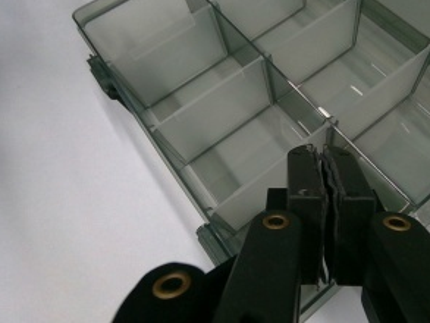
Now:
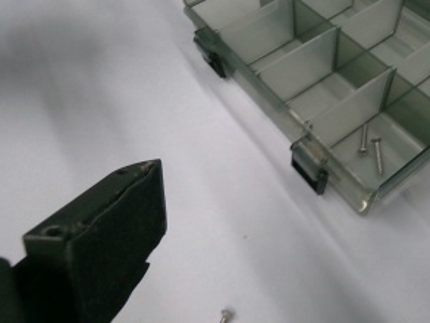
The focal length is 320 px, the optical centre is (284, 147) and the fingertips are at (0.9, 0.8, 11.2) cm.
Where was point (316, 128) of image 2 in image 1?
[223, 214]
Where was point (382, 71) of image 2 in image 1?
[319, 124]
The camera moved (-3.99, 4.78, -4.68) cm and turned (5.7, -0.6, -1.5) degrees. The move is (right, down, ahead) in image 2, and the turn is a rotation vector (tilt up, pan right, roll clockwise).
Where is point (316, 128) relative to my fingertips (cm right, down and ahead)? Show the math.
Same point in image 1: (223, 214)
Lens distortion: small
With the camera's turn undone = (223, 214) rotated by (-5.7, 0.6, 1.5) degrees = (223, 246)
Disparity in y = 246 − 128 = 118 px
Pixels from centre = 246 − 147 = 99 px
Depth = (focal length × move down − pixels from centre × move ahead) ÷ disparity = (320 × 4.78 − 99 × (-4.68)) ÷ 118 = (1529.6 − (-463.32)) ÷ 118 = 1992.92 ÷ 118 = 16.9 cm
Right of the camera = (x − centre x) × depth ÷ focal length = (316 − 284) × 16.9 ÷ 320 = 1.7 cm
Down from the camera = (y − centre y) × depth ÷ focal length = (128 − 147) × 16.9 ÷ 320 = -1.0 cm
From the fingertips = (right, down, depth) − fingertips = (1.7, -1.0, 16.9) − (0.9, 0.8, 11.2) = (0.8, -1.8, 5.7) cm
Between the fingers? no
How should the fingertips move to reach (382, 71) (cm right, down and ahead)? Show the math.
Same point in image 1: (319, 124)
Lens distortion: small
With the camera's turn undone = (319, 124) rotated by (-5.7, 0.6, 1.5) degrees = (322, 157)
Disparity in y = 157 − 71 = 86 px
Pixels from centre = 157 − 147 = 10 px
Depth = (focal length × move down − pixels from centre × move ahead) ÷ disparity = (320 × 4.78 − 10 × (-4.68)) ÷ 86 = (1529.6 − (-46.8)) ÷ 86 = 1576.4 ÷ 86 = 18.3 cm
Right of the camera = (x − centre x) × depth ÷ focal length = (382 − 284) × 18.3 ÷ 320 = 5.6 cm
Down from the camera = (y − centre y) × depth ÷ focal length = (71 − 147) × 18.3 ÷ 320 = -4.3 cm
From the fingertips = (right, down, depth) − fingertips = (5.6, -4.3, 18.3) − (0.9, 0.8, 11.2) = (4.7, -5.1, 7.1) cm
Between the fingers? no
